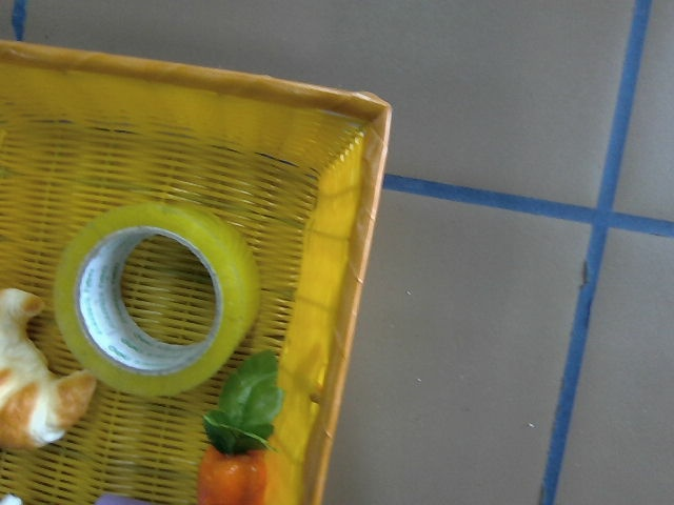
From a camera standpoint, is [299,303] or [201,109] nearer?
[201,109]

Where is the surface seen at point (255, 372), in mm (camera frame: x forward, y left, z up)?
(305, 52, -76)

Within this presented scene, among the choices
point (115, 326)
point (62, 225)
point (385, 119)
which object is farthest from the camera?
point (62, 225)

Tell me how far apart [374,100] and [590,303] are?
0.193 m

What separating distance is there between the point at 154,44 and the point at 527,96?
0.804 feet

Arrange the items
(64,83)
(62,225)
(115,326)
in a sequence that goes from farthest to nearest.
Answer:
1. (62,225)
2. (115,326)
3. (64,83)

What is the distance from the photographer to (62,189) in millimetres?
318

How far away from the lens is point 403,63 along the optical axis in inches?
12.35

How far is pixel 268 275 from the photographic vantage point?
0.315 meters

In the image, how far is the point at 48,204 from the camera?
319 mm

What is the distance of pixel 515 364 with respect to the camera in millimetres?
317

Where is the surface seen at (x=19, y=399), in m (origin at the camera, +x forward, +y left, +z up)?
(0.290, 0.191, -0.089)

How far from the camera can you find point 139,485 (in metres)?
0.323

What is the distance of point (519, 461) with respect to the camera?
1.047 ft

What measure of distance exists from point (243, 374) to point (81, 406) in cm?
10.5

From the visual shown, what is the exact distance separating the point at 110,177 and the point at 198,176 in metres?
0.058

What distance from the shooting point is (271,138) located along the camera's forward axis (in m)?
0.292

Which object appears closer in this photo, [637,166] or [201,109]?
[201,109]

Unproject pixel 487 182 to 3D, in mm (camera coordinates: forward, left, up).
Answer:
(314, -96, 44)

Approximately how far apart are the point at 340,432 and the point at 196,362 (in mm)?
113

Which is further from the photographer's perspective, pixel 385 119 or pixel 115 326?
pixel 115 326

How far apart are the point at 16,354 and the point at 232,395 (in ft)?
0.450

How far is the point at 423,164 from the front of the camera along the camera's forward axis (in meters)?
0.315
